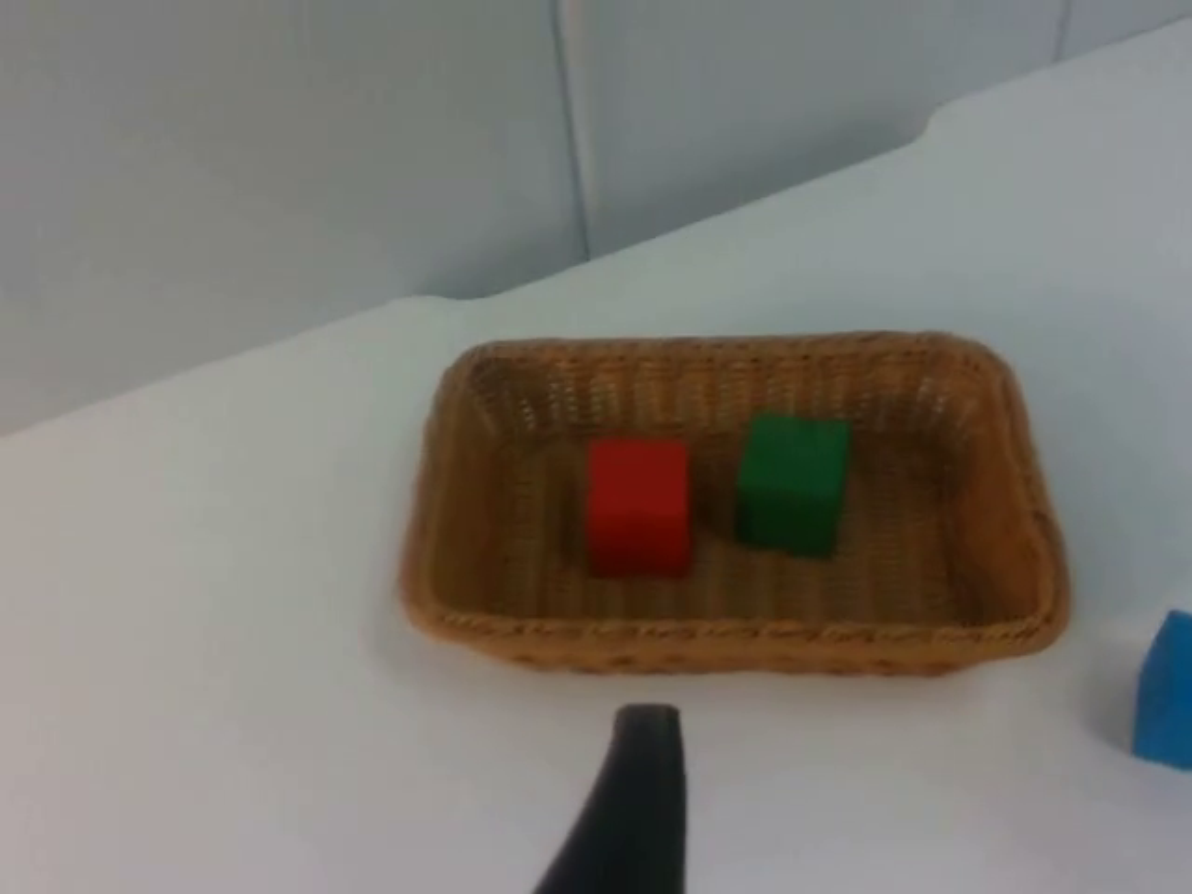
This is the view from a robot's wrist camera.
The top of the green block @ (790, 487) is 63 millimeters above the work surface.
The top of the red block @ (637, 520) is 64 millimeters above the work surface.
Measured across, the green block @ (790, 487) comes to 49 millimeters.
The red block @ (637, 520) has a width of 48 millimeters.
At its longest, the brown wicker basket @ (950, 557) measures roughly 289 millimeters.
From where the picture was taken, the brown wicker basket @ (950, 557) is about 565 millimeters away.
